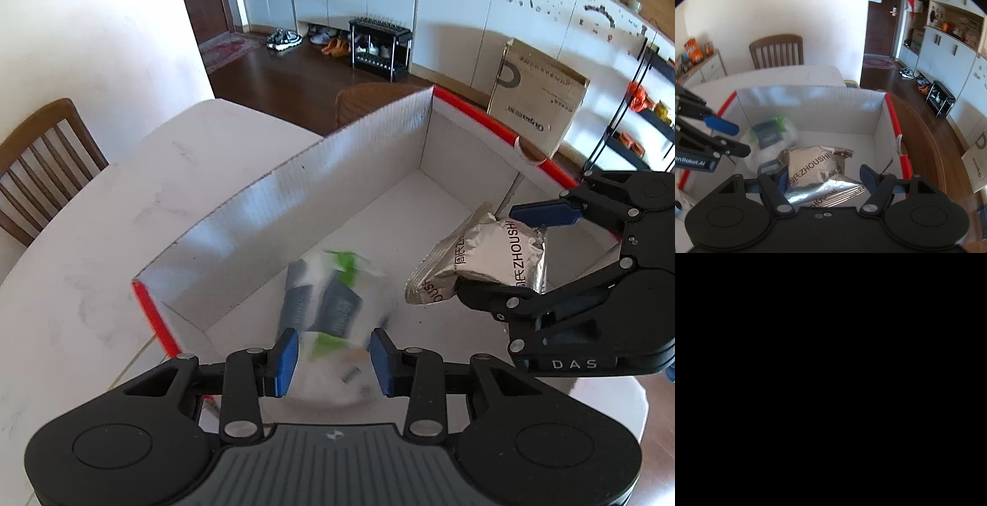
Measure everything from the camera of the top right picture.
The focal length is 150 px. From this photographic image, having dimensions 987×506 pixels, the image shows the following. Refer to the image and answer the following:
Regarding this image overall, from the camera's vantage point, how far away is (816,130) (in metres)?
0.294

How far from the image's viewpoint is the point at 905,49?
204.4cm

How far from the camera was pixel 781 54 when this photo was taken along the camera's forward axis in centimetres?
99.2

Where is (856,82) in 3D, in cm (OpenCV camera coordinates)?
(26.0, -45.8, 126.2)

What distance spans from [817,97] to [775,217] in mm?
204

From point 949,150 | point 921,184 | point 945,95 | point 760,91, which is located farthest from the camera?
point 945,95

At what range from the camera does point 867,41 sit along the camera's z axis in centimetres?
232.0

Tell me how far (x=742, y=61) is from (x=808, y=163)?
4.336ft

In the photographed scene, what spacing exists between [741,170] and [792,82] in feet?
1.019

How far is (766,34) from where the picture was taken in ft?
2.834

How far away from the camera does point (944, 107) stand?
133.5cm

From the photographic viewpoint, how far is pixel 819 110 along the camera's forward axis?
0.254 meters

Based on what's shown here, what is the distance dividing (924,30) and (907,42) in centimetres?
58.8

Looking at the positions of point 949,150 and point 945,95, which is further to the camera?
point 945,95

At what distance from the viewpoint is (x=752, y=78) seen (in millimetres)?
463

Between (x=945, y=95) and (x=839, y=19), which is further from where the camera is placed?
(x=945, y=95)

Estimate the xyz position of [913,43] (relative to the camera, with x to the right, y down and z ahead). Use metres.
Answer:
(1.427, -1.504, 1.763)

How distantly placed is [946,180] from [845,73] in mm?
1345

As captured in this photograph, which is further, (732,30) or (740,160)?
(732,30)

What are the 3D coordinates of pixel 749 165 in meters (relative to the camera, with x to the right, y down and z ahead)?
(-0.126, 0.052, 0.203)

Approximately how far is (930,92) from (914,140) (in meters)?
1.752

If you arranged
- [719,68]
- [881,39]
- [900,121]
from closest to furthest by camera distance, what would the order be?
1. [900,121]
2. [719,68]
3. [881,39]

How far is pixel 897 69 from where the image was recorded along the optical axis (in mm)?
2191
